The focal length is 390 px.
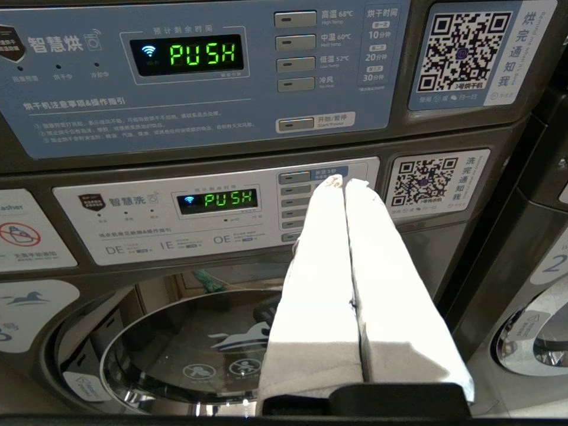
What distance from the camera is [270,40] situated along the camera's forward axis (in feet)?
0.860

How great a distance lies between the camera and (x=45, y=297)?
446 mm

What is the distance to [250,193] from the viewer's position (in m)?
0.359

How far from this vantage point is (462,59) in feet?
0.981

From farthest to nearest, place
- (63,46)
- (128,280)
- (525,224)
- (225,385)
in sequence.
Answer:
1. (225,385)
2. (525,224)
3. (128,280)
4. (63,46)

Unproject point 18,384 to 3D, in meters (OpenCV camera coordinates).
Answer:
(-0.399, 0.260, 0.604)

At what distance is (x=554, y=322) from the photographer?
70.5 centimetres

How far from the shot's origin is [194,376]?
663 millimetres

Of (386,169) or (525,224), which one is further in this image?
(525,224)

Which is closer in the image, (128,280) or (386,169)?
(386,169)

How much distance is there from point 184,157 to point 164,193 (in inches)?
1.77

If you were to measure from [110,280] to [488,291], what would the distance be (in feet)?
1.828

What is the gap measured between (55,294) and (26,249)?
0.078 meters

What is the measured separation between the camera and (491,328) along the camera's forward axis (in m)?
0.677

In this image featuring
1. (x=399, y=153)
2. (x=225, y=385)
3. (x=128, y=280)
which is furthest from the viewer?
(x=225, y=385)

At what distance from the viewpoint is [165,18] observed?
24.5 centimetres

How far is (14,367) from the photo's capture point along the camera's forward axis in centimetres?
55.9

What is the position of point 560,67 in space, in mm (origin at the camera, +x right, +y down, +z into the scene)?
(292, -154, 392)

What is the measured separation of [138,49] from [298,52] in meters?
0.105

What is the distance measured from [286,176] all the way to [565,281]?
523 mm

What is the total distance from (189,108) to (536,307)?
647mm

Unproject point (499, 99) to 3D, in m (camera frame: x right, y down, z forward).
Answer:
(0.189, -0.100, 0.331)

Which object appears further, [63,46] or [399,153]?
[399,153]
